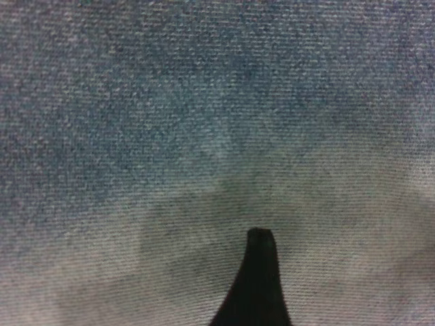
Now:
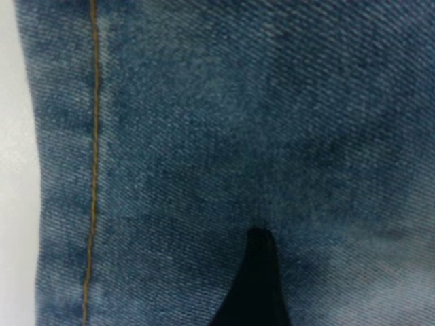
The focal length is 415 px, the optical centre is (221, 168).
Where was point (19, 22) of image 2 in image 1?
out of view
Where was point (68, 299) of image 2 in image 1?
out of view
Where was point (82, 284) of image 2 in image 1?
out of view
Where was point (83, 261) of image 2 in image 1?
out of view
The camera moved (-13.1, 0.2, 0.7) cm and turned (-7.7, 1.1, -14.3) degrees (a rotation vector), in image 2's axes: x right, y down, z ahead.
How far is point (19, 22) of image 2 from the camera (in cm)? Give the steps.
Match in image 1: out of view, so can't triangulate
Depth: about 10.3 cm
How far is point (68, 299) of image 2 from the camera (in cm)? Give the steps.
Match in image 1: out of view, so can't triangulate
Depth: about 12.3 cm
